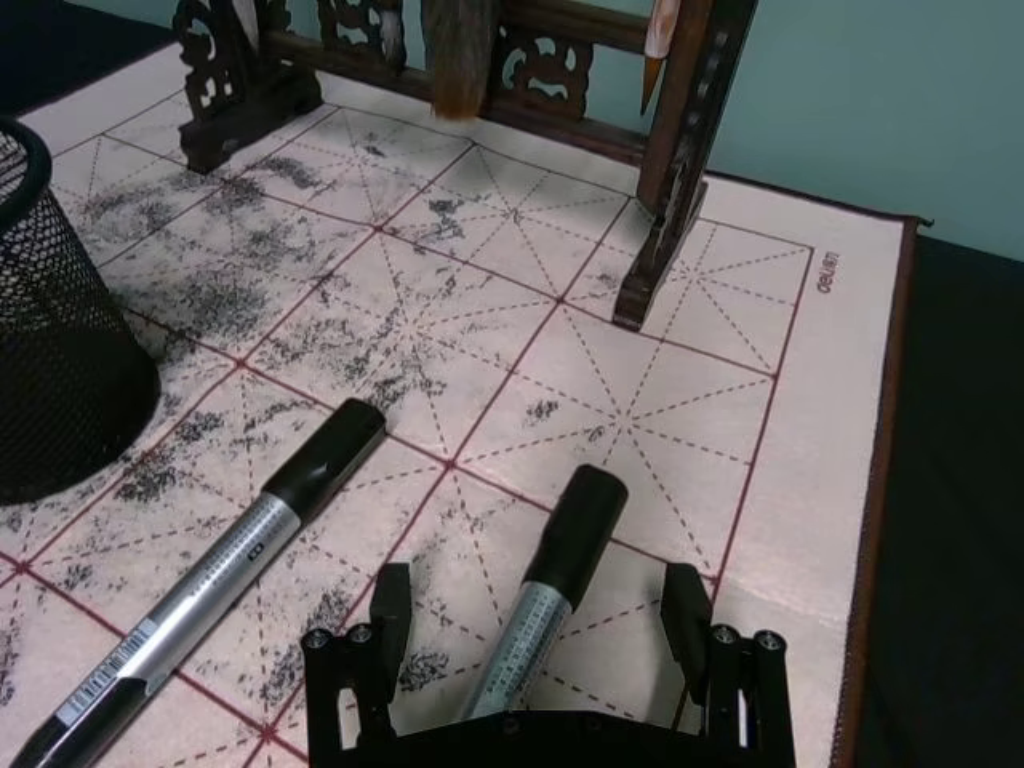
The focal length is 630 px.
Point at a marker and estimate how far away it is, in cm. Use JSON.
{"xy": [101, 708], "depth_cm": 16.5}
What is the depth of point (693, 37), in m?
0.230
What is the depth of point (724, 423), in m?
0.249
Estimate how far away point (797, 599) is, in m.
0.202
